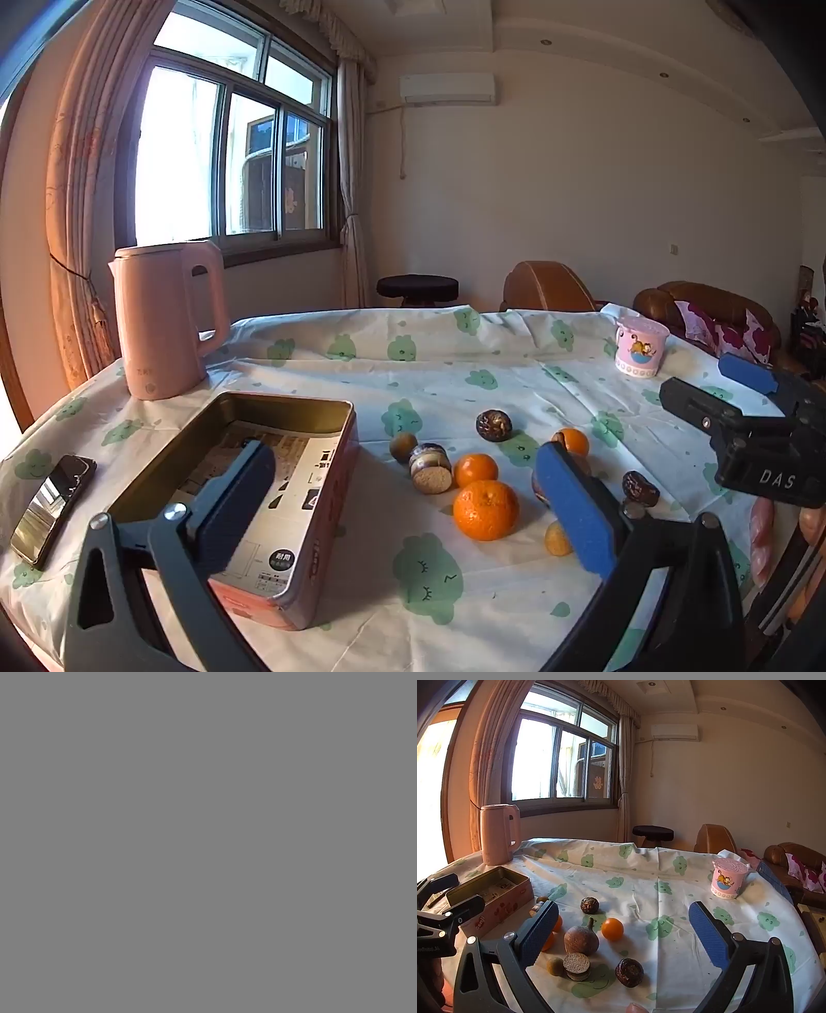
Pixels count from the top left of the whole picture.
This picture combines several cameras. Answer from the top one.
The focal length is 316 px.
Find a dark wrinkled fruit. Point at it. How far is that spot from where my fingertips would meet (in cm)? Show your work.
Where the fingertips would meet: pixel (404, 435), depth: about 13.1 cm
Dark wrinkled fruit: pixel (495, 424), depth: about 29.9 cm
Ahead = object depth - fingertip depth = 29.9 - 13.1 = 16.8 cm
Right of the fingertips: about 9.0 cm
Down from the fingertips: about 3.5 cm
Straight-line distance = sqrt(ahead^2 + right^2 + down^2) = sqrt(16.8^2 + 9.0^2 + 3.5^2) = 19.4 cm
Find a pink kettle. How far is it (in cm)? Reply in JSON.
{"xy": [165, 320], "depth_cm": 34.1}
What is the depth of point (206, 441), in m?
0.26
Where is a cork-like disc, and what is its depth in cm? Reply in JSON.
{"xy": [433, 473], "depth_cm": 23.1}
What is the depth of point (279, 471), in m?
0.25
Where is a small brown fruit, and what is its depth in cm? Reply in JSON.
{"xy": [403, 445], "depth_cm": 27.0}
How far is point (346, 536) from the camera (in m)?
0.20
